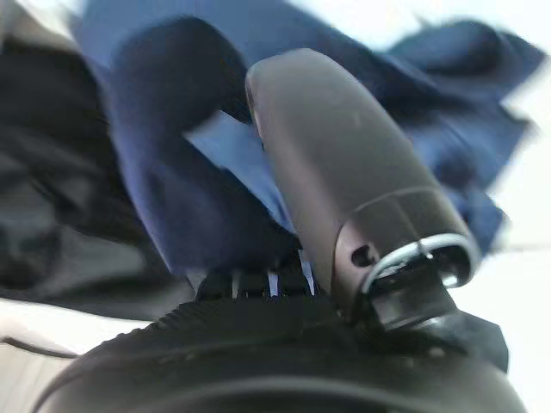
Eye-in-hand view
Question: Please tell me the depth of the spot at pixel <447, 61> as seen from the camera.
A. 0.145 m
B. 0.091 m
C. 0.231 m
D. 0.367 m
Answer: A

